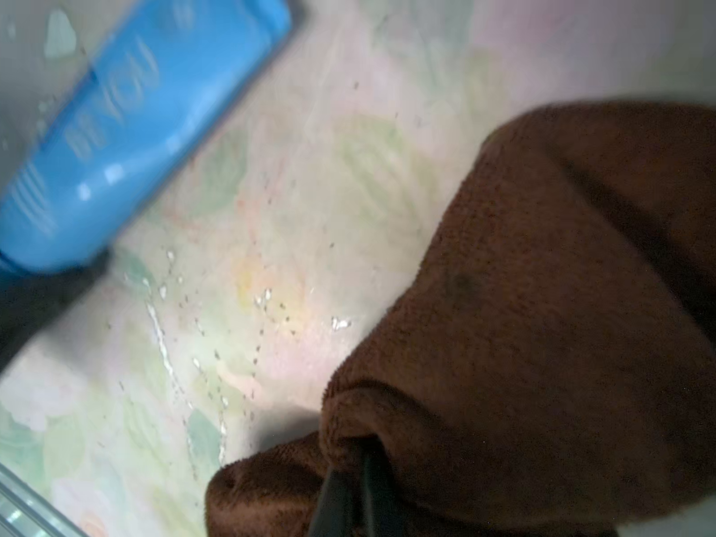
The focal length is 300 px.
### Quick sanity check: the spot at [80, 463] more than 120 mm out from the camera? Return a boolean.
true

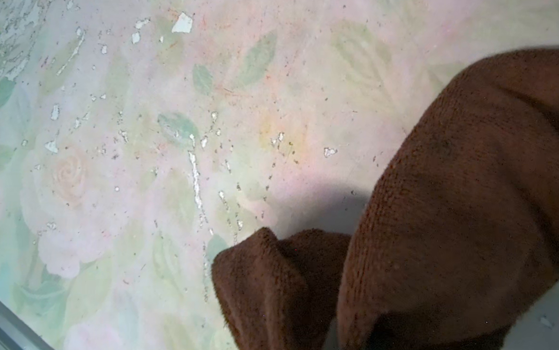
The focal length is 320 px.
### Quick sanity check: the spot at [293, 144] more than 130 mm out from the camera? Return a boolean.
true

